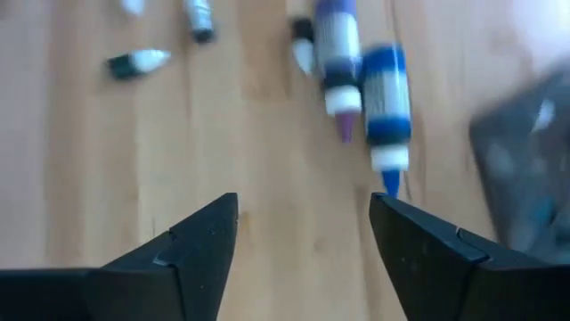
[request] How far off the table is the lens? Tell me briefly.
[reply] The camera is at 9.7 in.
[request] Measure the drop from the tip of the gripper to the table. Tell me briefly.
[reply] The tips are 5.3 in up.
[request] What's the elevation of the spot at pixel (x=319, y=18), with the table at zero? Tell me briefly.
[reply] It's 1.2 in up.
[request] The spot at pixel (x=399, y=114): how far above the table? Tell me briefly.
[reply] Its height is 1.2 in.
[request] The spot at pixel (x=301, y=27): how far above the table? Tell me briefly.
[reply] Its height is 0.7 in.
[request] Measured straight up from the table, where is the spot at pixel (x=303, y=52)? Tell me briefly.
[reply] Its height is 0.7 in.
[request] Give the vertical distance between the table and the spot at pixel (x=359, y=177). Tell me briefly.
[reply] It's 0.0 in up.
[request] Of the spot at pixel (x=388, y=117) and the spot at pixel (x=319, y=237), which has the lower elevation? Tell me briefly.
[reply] It's the spot at pixel (x=319, y=237).
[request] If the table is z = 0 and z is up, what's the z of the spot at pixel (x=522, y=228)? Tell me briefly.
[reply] It's 0.7 in up.
